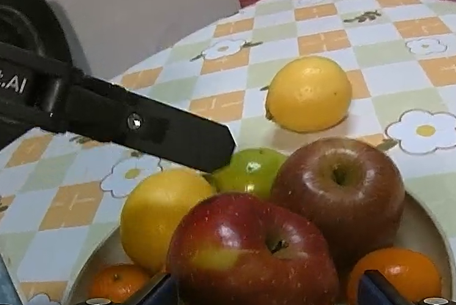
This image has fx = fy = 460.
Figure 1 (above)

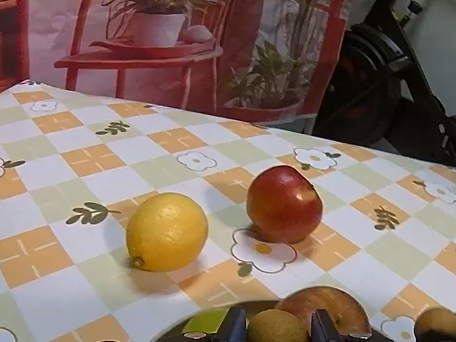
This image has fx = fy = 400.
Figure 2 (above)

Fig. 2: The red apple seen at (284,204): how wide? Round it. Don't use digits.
six centimetres

